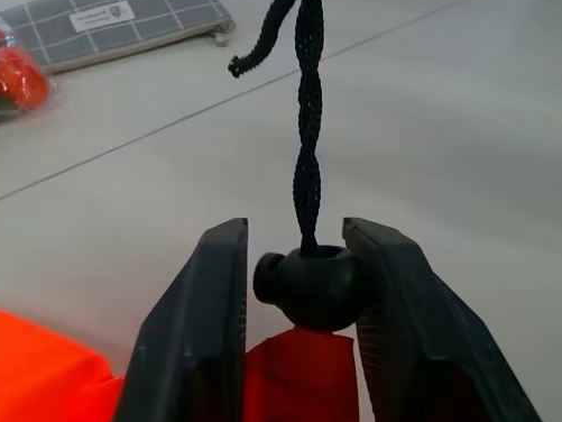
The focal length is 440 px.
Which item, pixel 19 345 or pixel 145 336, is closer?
pixel 145 336

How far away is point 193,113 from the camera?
30.8 centimetres

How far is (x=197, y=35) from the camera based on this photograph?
1.300 feet

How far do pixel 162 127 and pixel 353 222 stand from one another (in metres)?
0.227

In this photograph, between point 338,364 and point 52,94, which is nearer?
point 338,364

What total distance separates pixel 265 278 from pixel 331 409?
3.1 centimetres

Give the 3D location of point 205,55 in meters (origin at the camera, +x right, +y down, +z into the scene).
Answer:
(-0.065, -0.134, 0.375)

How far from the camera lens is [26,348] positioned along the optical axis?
0.138 m

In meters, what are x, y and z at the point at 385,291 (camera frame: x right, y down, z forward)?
(0.017, 0.013, 0.075)

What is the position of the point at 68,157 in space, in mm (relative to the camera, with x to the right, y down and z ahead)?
(-134, -34, 270)

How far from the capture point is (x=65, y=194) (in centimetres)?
24.4

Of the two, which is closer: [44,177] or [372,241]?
[372,241]

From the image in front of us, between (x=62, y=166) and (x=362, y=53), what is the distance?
0.262 metres

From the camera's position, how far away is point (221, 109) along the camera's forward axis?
0.312 m

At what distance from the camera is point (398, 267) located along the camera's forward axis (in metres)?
0.077

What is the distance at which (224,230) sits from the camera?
0.298 ft

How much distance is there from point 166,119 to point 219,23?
13.9cm

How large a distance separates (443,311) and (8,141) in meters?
0.302

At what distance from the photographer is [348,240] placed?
9.8 cm

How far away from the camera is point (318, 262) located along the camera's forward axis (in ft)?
0.267

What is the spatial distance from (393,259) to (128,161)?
0.735 ft

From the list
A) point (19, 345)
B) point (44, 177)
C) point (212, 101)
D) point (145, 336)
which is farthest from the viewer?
point (212, 101)

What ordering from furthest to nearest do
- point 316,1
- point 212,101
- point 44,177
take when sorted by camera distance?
1. point 212,101
2. point 44,177
3. point 316,1
